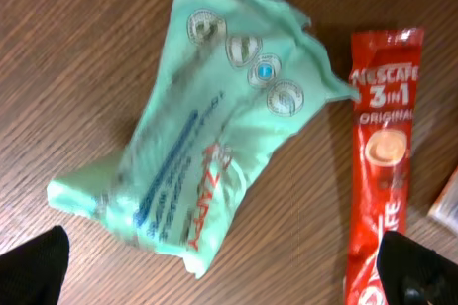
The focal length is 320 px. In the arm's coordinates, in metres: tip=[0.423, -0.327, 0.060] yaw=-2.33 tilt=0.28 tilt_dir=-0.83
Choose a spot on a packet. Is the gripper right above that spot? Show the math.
Packet: at (247, 82)
Where the gripper would land: (220, 179)
Error right in the picture ≈ 0.010 m
Error up in the picture ≈ 0.047 m
Picture right, in the arm's axes = (cos(yaw), sin(yaw)) = (cos(-2.33), sin(-2.33)) = (-0.688, -0.725)
Picture up, in the arm's axes = (-sin(yaw), cos(yaw)) = (0.725, -0.688)
Move = error right × picture right + error up × picture up = 0.010 × (-0.688, -0.725) + 0.047 × (0.725, -0.688) = (0.027, -0.040) m
Target = tip + move = (0.423, -0.327) + (0.027, -0.040) = (0.450, -0.367) m
Distance to move = √(0.027² + (-0.040)²) = 0.048 m
Lined up (within 0.02 m)? 0.048 ≥ 0.02, so no
